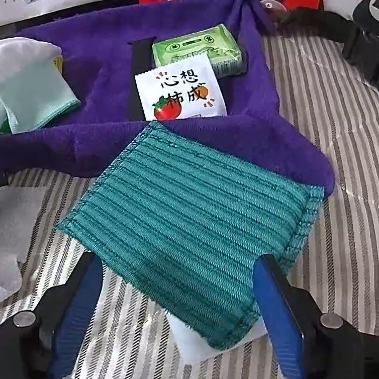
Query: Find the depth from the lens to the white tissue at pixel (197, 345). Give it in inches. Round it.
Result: I'd estimate 5in.
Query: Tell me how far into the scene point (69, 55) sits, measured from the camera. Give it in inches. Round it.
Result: Point (69, 55) sits about 13in away.
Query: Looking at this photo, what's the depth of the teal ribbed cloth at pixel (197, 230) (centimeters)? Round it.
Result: About 15cm.
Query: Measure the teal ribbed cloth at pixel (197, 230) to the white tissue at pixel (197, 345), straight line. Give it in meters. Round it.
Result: Around 0.06m, point to point.
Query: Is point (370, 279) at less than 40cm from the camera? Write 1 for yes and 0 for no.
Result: 1
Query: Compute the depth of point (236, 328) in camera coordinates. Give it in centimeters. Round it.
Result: Maybe 12cm.
